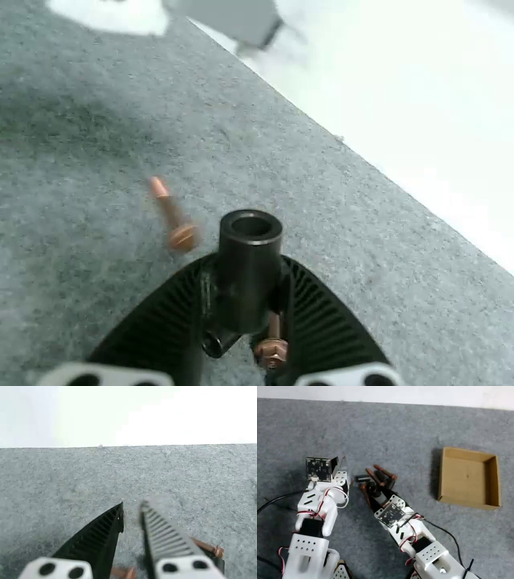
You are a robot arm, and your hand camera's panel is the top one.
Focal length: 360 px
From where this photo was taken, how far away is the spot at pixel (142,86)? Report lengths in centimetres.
It's 37.8 centimetres away.
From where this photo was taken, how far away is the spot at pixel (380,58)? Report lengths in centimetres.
It's 42.8 centimetres away.
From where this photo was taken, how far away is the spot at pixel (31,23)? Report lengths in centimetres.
It's 38.3 centimetres away.
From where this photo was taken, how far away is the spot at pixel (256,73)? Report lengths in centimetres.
It's 53.7 centimetres away.
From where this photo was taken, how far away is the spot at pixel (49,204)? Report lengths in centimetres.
It's 22.4 centimetres away.
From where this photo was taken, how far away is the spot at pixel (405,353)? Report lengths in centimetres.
It's 24.9 centimetres away.
